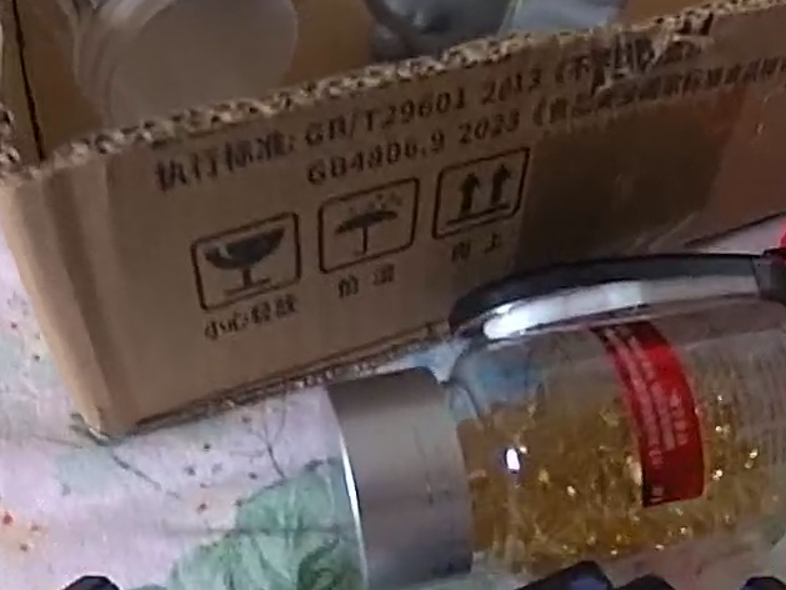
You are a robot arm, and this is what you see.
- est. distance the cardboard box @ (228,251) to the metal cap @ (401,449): 47 mm
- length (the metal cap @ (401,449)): 36 mm
